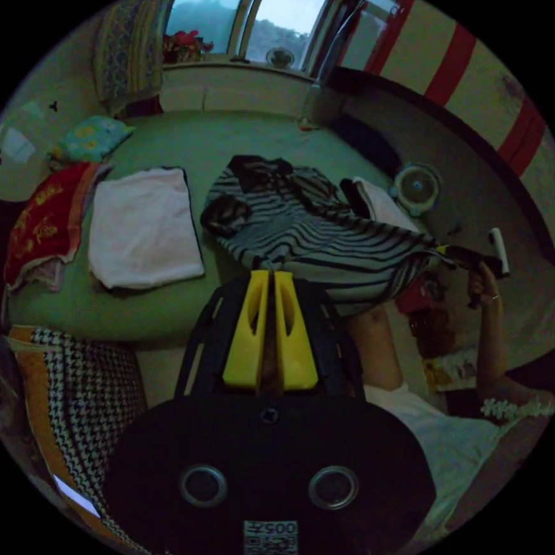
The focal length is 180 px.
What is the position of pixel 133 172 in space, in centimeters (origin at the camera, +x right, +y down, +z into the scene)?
(-75.0, -56.3, 65.3)

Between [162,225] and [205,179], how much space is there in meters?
0.368

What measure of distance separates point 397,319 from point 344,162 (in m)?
1.502

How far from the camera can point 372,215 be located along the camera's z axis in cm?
72.0

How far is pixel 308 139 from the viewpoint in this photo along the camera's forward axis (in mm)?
1249

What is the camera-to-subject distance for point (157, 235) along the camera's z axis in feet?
1.497

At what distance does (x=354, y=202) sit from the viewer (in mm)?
797

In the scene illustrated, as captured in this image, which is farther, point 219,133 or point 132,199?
point 219,133

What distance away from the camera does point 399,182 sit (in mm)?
1018

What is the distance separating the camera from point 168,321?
1.520 ft

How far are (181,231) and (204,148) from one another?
28.20 inches

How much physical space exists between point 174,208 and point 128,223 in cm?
16.1

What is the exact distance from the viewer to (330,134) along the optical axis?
58.97 inches

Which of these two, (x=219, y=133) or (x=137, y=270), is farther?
(x=219, y=133)

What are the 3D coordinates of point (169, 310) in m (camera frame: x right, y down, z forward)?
(-0.318, 0.096, 0.463)

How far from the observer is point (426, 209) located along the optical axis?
95.2 centimetres

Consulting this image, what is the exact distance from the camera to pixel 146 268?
421 millimetres

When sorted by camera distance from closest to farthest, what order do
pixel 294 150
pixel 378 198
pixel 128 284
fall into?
pixel 128 284
pixel 378 198
pixel 294 150

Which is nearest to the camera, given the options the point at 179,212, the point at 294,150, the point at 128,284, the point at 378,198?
the point at 128,284

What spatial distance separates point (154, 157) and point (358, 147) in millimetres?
1837

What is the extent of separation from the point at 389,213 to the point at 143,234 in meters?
1.024

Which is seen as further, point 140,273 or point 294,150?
point 294,150

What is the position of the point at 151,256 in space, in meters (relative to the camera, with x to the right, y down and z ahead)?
(-0.364, -0.064, 0.437)
